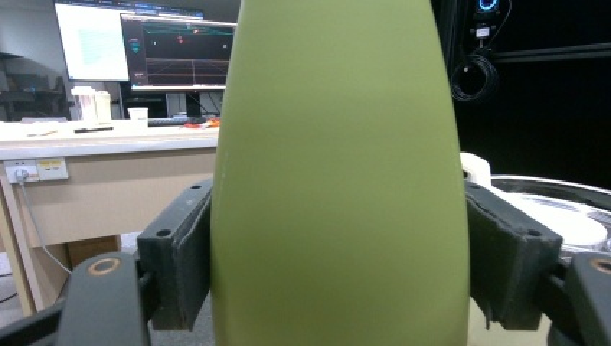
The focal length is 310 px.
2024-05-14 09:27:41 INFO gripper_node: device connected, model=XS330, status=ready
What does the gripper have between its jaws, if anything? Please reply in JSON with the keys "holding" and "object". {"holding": true, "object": "smooth olive-green object with a tapered shape"}
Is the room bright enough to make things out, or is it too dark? It is bright enough to make things out, although the upper right of the picture is very dark.
Tell me if the spot at column 339, row 180 is nearer to the camera than 0.2 metres. Format: JSON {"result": true}
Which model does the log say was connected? The log says the connected model is XS330.
The point at column 404, row 300 or the point at column 10, row 169: which one is farther away from the camera? Format: JSON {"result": "point at column 10, row 169"}
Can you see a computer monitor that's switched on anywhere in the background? Yes, on the desk.
